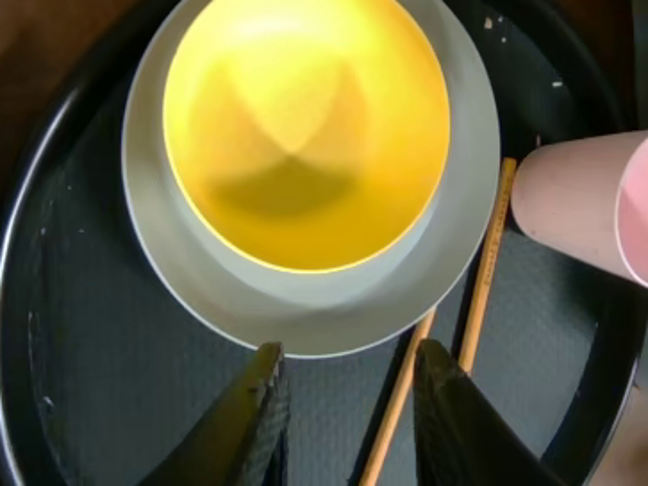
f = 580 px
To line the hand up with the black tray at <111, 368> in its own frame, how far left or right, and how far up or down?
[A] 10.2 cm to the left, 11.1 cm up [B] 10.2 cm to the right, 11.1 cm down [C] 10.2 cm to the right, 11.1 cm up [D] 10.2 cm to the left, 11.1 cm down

D

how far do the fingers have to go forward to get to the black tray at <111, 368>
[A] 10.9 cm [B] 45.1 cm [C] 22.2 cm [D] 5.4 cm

A

